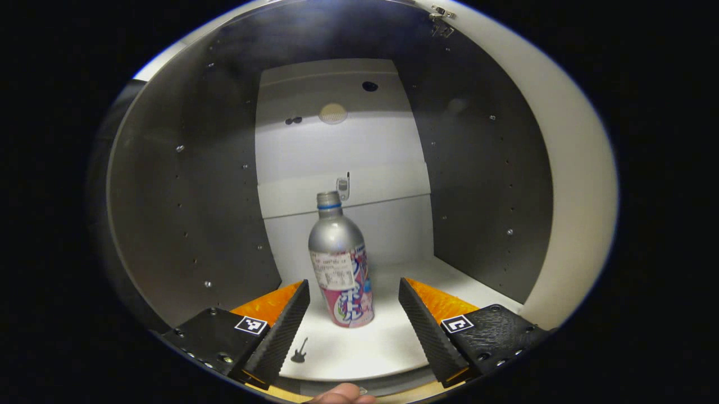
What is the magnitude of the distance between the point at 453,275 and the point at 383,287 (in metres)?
0.121

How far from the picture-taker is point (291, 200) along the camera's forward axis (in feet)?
1.015

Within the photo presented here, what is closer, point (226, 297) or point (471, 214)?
point (226, 297)

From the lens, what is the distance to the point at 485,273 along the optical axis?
190 mm

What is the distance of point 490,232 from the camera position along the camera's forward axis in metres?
0.184

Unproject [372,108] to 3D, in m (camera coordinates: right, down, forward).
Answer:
(0.032, -0.226, 0.323)

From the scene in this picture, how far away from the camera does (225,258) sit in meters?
0.172

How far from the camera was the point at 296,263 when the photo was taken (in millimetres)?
318

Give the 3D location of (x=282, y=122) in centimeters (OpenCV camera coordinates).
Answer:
(-15.0, -18.7, 30.4)

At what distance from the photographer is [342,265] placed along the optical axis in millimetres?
158

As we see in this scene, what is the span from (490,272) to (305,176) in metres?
0.347

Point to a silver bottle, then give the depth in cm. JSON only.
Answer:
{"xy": [342, 264], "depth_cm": 15.8}

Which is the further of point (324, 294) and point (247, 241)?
point (247, 241)

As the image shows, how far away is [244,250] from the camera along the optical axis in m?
0.223

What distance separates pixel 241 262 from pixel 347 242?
0.569ft

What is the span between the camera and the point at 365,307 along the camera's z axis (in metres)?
0.173

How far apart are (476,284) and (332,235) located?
0.753ft

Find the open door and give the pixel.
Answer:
[578,185]

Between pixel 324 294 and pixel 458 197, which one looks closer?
pixel 324 294
